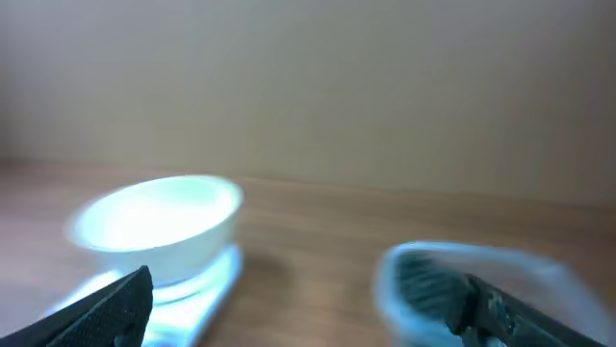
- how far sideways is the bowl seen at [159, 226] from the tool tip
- My estimate is 19.5 centimetres left.
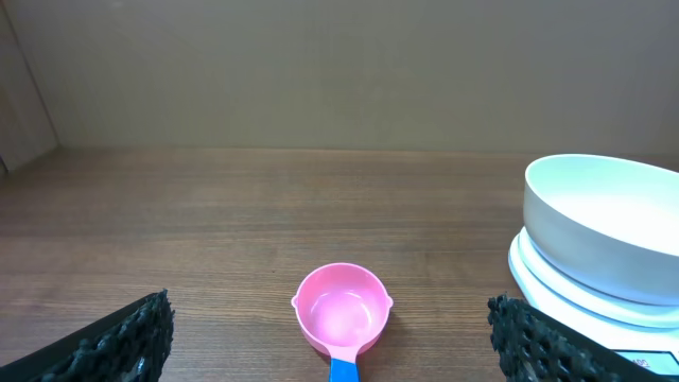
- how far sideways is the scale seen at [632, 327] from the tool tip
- My estimate is 22.8 centimetres right.
